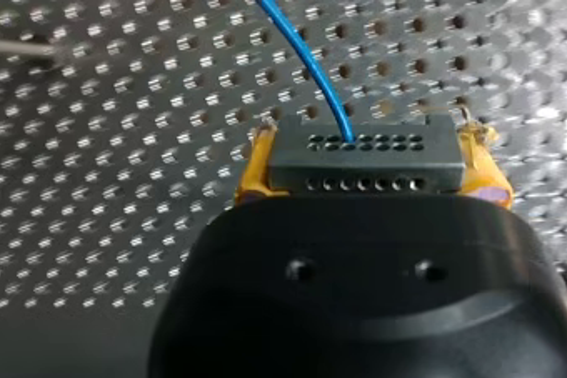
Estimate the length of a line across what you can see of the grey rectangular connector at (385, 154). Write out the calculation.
Real size ≈ 4.7 cm
Edges: (270, 154), (461, 154)
Apparent size = 461 − 270 = 191 px
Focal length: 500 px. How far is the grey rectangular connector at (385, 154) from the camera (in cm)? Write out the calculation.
Distance from the camera = focal length × real size ÷ apparent size = 500 × 4.7 ÷ 191 = 12.3 cm
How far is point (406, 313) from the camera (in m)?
0.070
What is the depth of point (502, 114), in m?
0.258
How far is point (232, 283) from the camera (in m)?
0.076
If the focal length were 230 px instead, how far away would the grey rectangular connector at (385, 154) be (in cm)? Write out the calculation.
Distance from the camera = focal length × real size ÷ apparent size = 230 × 4.7 ÷ 191 = 5.7 cm
